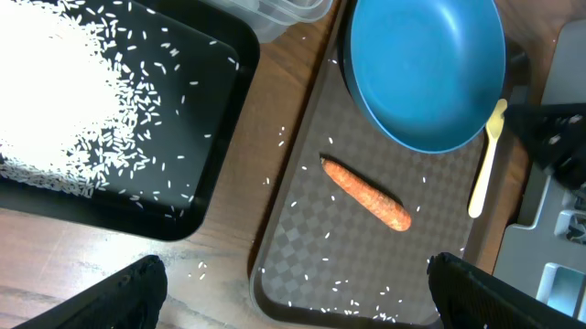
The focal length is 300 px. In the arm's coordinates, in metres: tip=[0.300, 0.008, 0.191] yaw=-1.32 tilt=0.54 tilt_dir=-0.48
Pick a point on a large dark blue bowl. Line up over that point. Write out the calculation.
Large dark blue bowl: at (424, 45)
Spot straight below the gripper: (215, 188)
Gap right in the picture: about 0.238 m
Gap up in the picture: about 0.161 m
Picture right, in the arm's axes = (cos(yaw), sin(yaw)) = (cos(-1.32), sin(-1.32)) = (0.248, -0.969)
Picture up, in the arm's axes = (-sin(yaw), cos(yaw)) = (0.969, 0.248)
Move = gap right * picture right + gap up * picture up = 0.238 * (0.248, -0.969) + 0.161 * (0.969, 0.248) = (0.215, -0.191) m
Goal = tip + move = (0.300, 0.008) + (0.215, -0.191) = (0.515, -0.183) m
Length of the move = sqrt(0.215^2 + (-0.191)^2) = 0.288 m
Lined up to begin with (within 0.02 m)? 0.288 >= 0.02, so no
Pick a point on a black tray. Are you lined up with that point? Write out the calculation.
Black tray: at (200, 24)
Spot straight below the gripper: (215, 188)
Gap right in the picture: about -0.013 m
Gap up in the picture: about 0.145 m
Picture right, in the arm's axes = (cos(yaw), sin(yaw)) = (cos(-1.32), sin(-1.32)) = (0.248, -0.969)
Picture up, in the arm's axes = (-sin(yaw), cos(yaw)) = (0.969, 0.248)
Move = gap right * picture right + gap up * picture up = -0.013 * (0.248, -0.969) + 0.145 * (0.969, 0.248) = (0.137, 0.049) m
Goal = tip + move = (0.300, 0.008) + (0.137, 0.049) = (0.437, 0.057) m
Length of the move = sqrt(0.137^2 + 0.049^2) = 0.145 m
Lined up (within 0.02 m)? 0.145 >= 0.02, so no
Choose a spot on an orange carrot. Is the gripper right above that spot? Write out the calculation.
Orange carrot: at (371, 197)
Spot straight below the gripper: (215, 188)
Gap right in the picture: about 0.163 m
Gap up in the picture: about -0.016 m
Picture right, in the arm's axes = (cos(yaw), sin(yaw)) = (cos(-1.32), sin(-1.32)) = (0.248, -0.969)
Picture up, in the arm's axes = (-sin(yaw), cos(yaw)) = (0.969, 0.248)
Move = gap right * picture right + gap up * picture up = 0.163 * (0.248, -0.969) + (-0.016) * (0.969, 0.248) = (0.025, -0.162) m
Goal = tip + move = (0.300, 0.008) + (0.025, -0.162) = (0.325, -0.154) m
Length of the move = sqrt(0.025^2 + (-0.162)^2) = 0.164 m
Lined up (within 0.02 m)? 0.164 >= 0.02, so no
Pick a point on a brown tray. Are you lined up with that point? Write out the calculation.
Brown tray: at (377, 256)
Spot straight below the gripper: (215, 188)
Gap right in the picture: about 0.183 m
Gap up in the picture: about -0.088 m
Picture right, in the arm's axes = (cos(yaw), sin(yaw)) = (cos(-1.32), sin(-1.32)) = (0.248, -0.969)
Picture up, in the arm's axes = (-sin(yaw), cos(yaw)) = (0.969, 0.248)
Move = gap right * picture right + gap up * picture up = 0.183 * (0.248, -0.969) + (-0.088) * (0.969, 0.248) = (-0.040, -0.199) m
Goal = tip + move = (0.300, 0.008) + (-0.040, -0.199) = (0.260, -0.191) m
Length of the move = sqrt((-0.040)^2 + (-0.199)^2) = 0.203 m
Lined up (within 0.02 m)? 0.203 >= 0.02, so no
